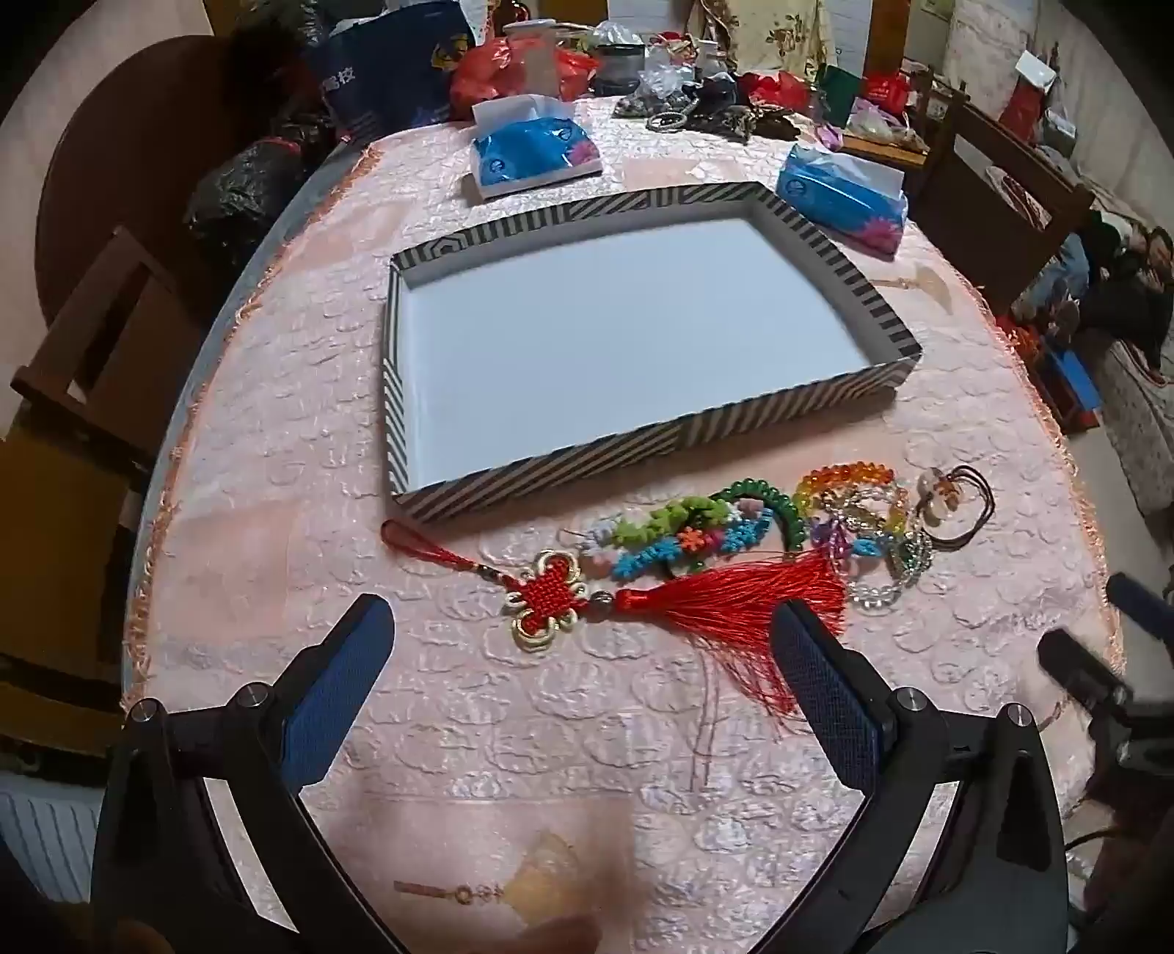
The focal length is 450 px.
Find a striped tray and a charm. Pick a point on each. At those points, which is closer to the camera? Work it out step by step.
Striped tray: pixel (556, 346), depth: about 28.5 cm
Charm: pixel (548, 597), depth: about 21.3 cm
Compare the depths: 21.3 < 28.5
Closer: charm
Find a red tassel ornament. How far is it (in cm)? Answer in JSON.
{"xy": [723, 607], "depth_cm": 20.4}
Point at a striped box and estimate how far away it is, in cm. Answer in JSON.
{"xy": [866, 312], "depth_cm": 26.0}
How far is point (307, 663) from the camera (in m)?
0.075
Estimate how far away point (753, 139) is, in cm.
45.8
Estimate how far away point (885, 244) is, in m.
0.313
